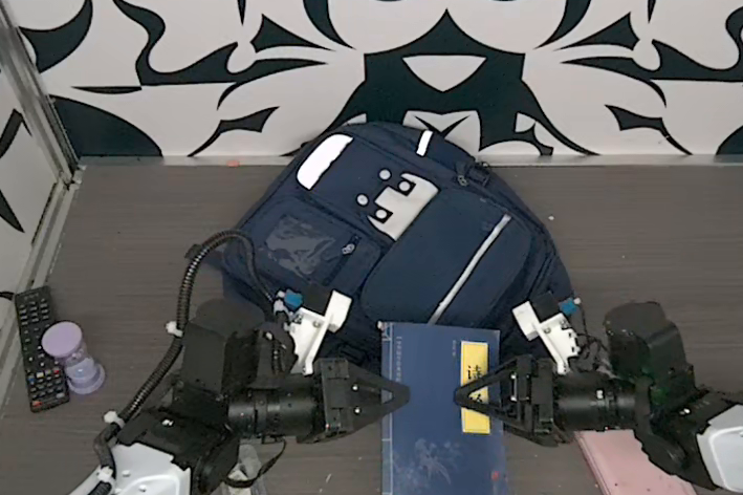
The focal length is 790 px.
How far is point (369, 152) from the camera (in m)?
1.16
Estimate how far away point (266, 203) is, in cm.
109.8
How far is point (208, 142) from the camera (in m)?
1.26
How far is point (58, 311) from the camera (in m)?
1.07
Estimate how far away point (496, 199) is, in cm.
112.0
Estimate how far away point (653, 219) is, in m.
1.19
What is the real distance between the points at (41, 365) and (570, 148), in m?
0.84
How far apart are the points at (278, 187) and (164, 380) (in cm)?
49.4
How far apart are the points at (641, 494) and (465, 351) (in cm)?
26.6
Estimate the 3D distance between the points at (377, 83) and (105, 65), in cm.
39.3
